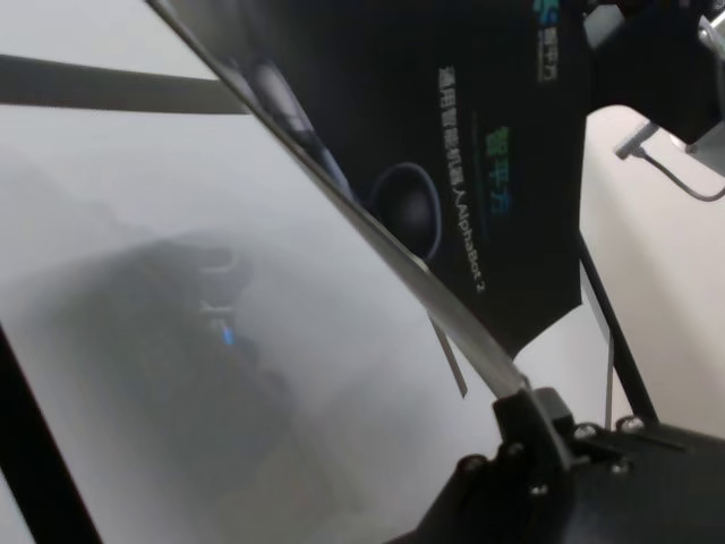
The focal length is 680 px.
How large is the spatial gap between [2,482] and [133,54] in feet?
0.503

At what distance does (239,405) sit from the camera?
0.770 feet

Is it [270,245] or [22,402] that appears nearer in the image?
[22,402]

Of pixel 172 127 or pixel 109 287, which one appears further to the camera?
pixel 172 127

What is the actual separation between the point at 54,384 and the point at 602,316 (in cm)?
127.7

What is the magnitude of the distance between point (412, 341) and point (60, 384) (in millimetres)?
251

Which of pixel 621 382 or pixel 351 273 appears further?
pixel 621 382

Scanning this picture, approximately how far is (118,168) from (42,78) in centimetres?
3.3

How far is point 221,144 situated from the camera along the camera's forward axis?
27.6 cm

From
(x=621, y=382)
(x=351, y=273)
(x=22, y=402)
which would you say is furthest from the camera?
(x=621, y=382)

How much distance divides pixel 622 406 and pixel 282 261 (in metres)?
1.149

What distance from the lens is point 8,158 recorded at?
18.2 cm

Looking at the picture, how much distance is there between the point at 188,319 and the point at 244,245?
52 millimetres

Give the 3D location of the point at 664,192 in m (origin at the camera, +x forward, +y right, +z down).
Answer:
(1.414, 0.604, -0.191)

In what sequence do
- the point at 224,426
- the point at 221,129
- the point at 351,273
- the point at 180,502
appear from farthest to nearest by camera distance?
the point at 351,273 → the point at 221,129 → the point at 224,426 → the point at 180,502

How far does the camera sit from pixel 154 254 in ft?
0.723

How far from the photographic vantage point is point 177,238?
23.3 cm

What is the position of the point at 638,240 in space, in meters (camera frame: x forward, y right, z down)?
(1.460, 0.570, -0.094)

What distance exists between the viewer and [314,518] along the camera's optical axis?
10.00 inches

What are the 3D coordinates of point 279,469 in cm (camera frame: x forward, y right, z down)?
(24.4, -3.3, 6.6)

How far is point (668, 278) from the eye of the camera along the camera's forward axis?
4.736 feet

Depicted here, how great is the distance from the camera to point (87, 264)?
19.4cm

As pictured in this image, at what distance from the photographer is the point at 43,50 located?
20.4cm
